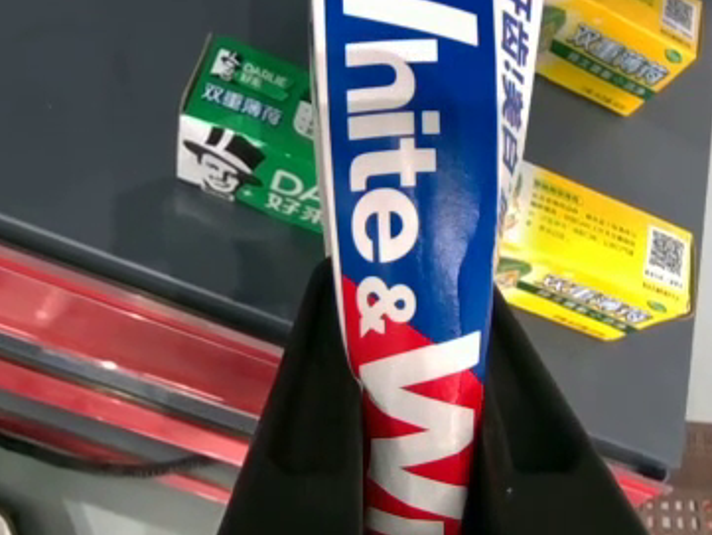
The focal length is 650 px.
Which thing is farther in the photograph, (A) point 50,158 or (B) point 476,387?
(A) point 50,158

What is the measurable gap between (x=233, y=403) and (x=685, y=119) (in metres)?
0.27

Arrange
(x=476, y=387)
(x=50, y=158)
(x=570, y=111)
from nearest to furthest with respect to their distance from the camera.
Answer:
(x=476, y=387)
(x=50, y=158)
(x=570, y=111)

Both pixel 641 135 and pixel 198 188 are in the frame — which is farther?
pixel 641 135

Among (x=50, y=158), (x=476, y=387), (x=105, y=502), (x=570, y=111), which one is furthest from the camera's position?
(x=105, y=502)

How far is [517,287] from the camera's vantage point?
25.3 cm

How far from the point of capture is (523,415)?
84 mm

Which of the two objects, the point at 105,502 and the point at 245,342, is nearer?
the point at 245,342

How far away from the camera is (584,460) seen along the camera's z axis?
77 millimetres

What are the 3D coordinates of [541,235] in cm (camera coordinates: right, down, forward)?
(6.6, -1.1, 22.9)

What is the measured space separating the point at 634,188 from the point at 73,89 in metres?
0.25

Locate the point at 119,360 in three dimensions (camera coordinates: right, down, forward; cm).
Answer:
(-8.9, 3.5, 24.2)

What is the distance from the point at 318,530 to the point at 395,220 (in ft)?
0.12

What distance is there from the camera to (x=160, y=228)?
236mm

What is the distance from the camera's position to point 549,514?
71 millimetres

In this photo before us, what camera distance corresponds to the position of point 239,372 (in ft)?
0.80

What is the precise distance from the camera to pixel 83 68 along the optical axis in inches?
9.84

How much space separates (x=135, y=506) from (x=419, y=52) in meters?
1.02

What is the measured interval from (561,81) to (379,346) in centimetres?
27.4

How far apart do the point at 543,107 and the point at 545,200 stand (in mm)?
99

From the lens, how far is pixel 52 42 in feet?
0.82

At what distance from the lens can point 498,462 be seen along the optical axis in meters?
0.08

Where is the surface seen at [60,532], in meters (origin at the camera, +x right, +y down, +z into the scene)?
(-0.428, 0.383, 0.914)
